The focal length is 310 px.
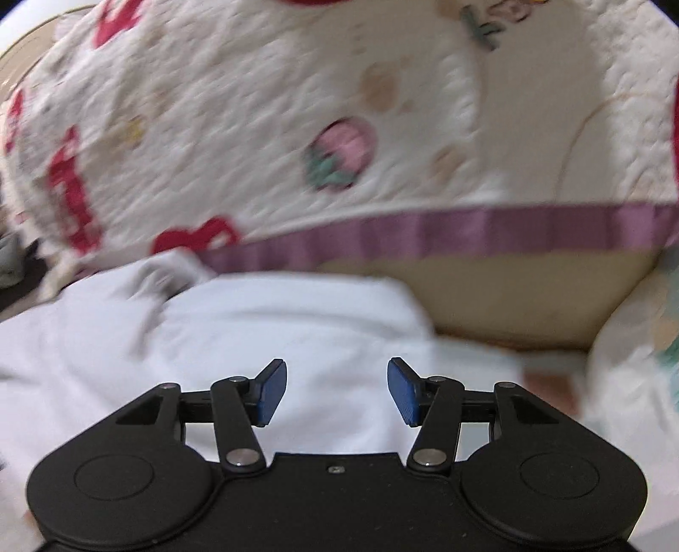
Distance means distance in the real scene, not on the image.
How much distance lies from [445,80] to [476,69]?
0.104 ft

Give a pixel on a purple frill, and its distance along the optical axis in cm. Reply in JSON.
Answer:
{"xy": [425, 234], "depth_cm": 28.8}

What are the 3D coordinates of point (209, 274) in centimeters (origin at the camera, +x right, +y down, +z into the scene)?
(-16.6, -2.6, 40.0)

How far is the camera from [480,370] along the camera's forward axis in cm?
30.1

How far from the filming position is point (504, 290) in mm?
299

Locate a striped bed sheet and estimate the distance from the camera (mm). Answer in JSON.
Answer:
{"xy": [547, 378], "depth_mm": 279}

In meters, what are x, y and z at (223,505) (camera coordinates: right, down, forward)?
(-0.019, 0.037, 0.044)

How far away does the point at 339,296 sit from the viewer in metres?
0.321

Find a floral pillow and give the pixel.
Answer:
(636, 340)

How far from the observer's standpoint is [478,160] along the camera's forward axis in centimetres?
24.2

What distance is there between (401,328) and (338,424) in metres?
0.114

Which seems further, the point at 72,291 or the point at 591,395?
the point at 72,291

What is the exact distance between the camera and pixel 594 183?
0.658 ft

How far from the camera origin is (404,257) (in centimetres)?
30.6

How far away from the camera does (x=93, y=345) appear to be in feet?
0.972

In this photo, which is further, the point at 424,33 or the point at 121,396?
the point at 121,396

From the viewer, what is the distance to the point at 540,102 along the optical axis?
196 mm

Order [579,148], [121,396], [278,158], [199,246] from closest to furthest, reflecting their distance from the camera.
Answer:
[579,148] < [121,396] < [278,158] < [199,246]

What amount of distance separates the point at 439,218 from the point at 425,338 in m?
0.114

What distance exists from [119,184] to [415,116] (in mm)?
422
